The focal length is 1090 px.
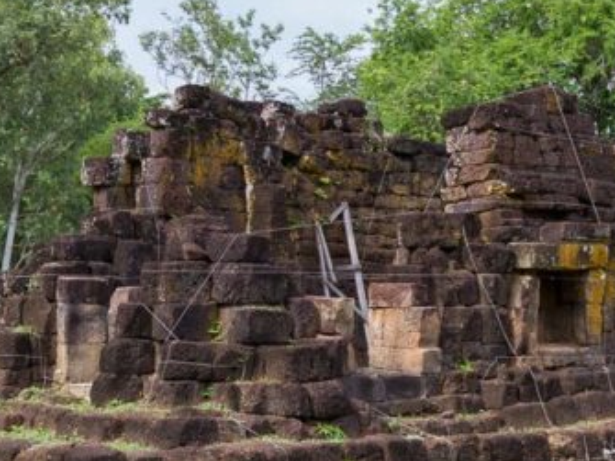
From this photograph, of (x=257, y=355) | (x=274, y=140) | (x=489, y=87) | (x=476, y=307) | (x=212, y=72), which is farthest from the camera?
(x=212, y=72)

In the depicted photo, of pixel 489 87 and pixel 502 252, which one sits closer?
pixel 502 252

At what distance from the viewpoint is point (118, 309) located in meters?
9.72

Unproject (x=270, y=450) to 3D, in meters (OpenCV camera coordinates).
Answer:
(-0.27, 1.60, 7.96)

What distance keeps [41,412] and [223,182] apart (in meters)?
3.56

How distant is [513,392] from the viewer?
1028 centimetres

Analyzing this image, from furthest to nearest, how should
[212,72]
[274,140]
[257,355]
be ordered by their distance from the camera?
[212,72], [274,140], [257,355]

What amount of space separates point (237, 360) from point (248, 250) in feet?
3.16

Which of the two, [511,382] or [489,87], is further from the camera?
[489,87]

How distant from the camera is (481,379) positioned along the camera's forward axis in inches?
409

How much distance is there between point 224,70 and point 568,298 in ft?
106

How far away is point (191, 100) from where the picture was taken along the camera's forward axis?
469 inches

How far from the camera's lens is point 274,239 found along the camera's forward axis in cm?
1219

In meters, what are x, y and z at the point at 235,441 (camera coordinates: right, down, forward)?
(-0.54, 1.59, 8.27)

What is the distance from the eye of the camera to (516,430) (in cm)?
992

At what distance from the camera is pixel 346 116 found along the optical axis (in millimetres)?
13472

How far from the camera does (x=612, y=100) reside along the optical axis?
25.2 meters

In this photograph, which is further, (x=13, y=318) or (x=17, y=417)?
(x=13, y=318)

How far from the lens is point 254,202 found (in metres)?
12.2

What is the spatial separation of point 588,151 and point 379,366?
4322 millimetres

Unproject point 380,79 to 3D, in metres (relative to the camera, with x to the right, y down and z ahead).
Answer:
(1.89, -3.87, 28.09)

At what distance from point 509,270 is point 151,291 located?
365 cm

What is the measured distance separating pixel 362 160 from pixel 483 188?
1.87 metres
